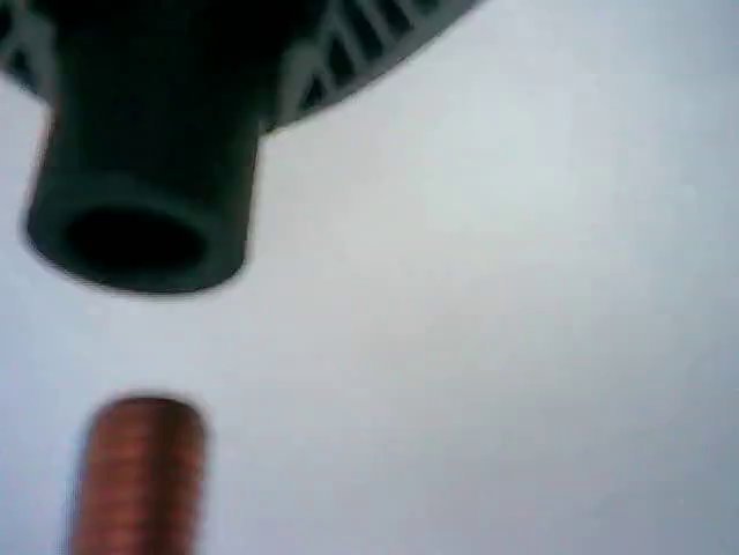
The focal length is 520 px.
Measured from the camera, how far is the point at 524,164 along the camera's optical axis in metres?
0.327

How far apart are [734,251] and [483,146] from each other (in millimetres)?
156

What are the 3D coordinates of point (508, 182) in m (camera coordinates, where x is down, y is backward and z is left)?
(-0.055, -0.329, -0.091)

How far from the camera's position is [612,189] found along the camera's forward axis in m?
0.316

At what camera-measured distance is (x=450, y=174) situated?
33.5cm

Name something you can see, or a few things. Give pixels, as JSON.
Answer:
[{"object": "black sleeve", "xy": [144, 195]}]

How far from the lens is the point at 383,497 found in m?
0.222

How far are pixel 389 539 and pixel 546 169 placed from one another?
0.749ft

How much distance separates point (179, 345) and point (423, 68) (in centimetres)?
22.0

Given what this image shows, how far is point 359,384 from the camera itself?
0.829ft

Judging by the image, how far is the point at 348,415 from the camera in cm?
24.2

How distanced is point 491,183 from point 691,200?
114mm

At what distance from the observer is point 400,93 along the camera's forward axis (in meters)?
0.334

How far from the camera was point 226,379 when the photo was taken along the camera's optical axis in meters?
0.246

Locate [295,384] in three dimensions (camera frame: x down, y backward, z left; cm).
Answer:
(5.5, -24.9, 3.2)
